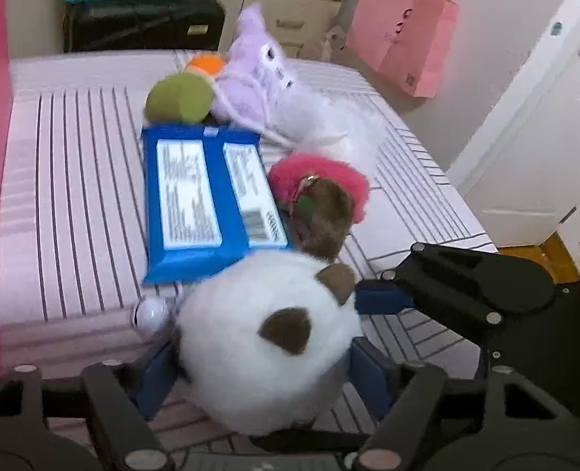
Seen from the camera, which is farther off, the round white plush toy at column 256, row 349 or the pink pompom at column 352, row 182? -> the pink pompom
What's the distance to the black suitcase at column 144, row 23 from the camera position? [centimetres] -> 68.7 cm
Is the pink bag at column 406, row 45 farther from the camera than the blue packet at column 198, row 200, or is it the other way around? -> the pink bag
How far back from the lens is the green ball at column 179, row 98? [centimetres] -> 24.5 cm
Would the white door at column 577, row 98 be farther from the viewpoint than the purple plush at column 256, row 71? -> yes
